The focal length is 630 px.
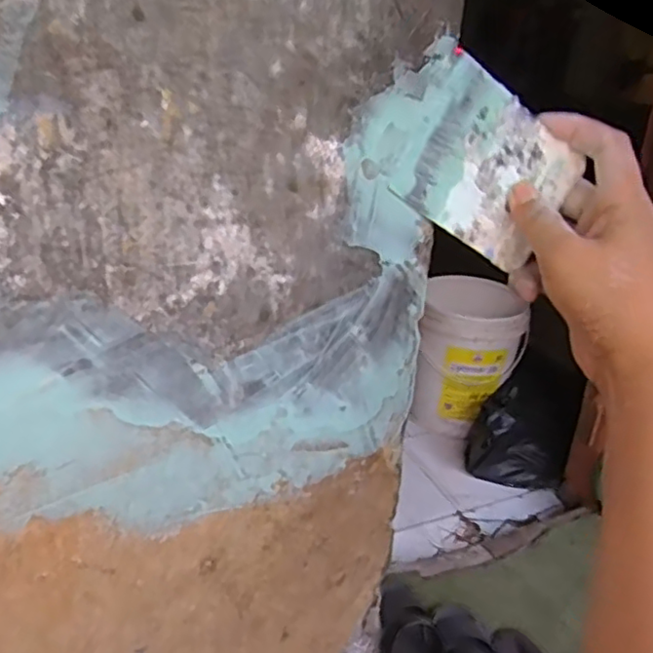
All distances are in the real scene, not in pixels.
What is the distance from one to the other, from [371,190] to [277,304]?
0.258ft

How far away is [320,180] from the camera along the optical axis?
1.051 ft

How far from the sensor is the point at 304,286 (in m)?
0.343

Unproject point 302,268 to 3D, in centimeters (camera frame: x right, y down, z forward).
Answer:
(-1.3, -3.1, 33.9)

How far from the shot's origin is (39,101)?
0.836 feet

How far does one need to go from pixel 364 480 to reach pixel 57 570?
0.191m

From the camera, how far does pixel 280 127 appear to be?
11.79 inches

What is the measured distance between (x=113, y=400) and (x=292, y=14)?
0.204 meters

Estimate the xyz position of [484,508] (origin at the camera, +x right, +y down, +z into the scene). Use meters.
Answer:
(0.380, 0.437, 1.525)

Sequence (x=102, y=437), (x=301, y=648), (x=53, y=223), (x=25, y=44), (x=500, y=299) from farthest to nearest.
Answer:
(x=500, y=299), (x=301, y=648), (x=102, y=437), (x=53, y=223), (x=25, y=44)

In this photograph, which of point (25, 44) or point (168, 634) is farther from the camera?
point (168, 634)

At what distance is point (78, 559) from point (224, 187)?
222mm

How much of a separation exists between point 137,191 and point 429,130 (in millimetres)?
154

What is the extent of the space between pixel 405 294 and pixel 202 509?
0.176 meters

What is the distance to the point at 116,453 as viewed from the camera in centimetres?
33.7

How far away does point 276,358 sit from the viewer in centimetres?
35.6

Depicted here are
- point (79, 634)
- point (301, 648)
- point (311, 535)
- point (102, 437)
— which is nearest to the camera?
point (102, 437)

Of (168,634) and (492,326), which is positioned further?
(492,326)

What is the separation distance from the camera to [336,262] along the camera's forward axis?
34.5cm

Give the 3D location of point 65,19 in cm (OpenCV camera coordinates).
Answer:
(-10.1, -12.0, 24.7)

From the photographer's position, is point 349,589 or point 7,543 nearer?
point 7,543

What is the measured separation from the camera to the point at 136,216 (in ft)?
0.953

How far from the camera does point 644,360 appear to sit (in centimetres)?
29.1
